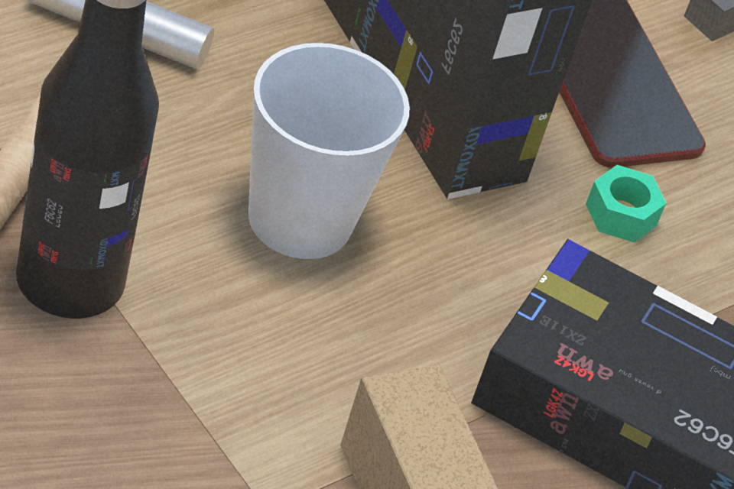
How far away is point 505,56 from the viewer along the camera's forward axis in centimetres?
133.6

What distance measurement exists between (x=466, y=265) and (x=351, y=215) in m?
0.084

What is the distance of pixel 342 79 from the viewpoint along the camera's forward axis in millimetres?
1351

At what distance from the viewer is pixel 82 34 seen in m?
1.179

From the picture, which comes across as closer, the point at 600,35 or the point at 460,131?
the point at 460,131

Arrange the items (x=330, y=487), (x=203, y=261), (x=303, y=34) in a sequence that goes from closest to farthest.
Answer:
(x=330, y=487)
(x=203, y=261)
(x=303, y=34)

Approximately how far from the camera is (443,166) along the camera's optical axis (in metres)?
1.411

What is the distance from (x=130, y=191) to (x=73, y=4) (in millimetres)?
235

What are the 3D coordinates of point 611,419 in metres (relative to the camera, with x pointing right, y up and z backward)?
(0.128, -0.092, -1.269)

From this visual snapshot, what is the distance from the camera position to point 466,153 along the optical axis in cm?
138.9

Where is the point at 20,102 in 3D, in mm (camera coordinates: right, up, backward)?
(-201, 83, -1401)

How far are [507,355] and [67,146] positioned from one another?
0.259m

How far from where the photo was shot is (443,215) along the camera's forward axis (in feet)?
4.616

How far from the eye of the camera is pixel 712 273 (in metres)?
1.419

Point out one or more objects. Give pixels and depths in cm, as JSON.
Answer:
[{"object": "cup", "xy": [327, 114], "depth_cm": 136.7}]

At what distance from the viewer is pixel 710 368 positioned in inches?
51.29

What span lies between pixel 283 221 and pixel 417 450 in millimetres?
187

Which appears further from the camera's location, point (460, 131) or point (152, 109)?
point (460, 131)
